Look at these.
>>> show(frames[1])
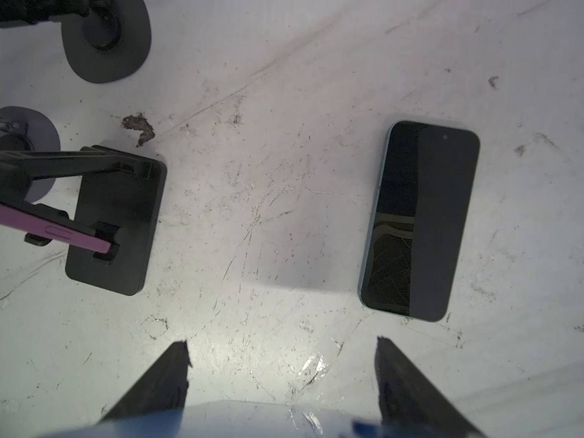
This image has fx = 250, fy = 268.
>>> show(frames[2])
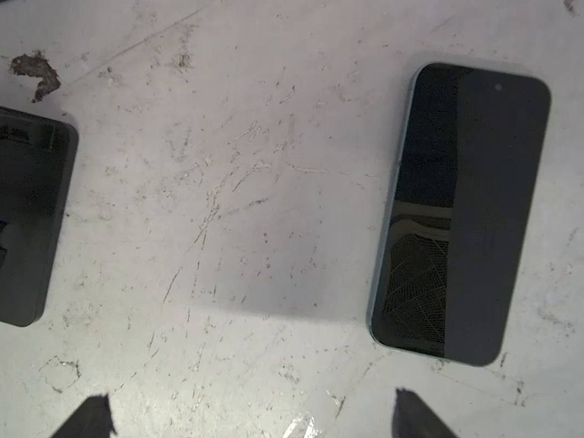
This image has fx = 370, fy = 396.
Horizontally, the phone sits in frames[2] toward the right.
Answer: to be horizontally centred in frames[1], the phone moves left.
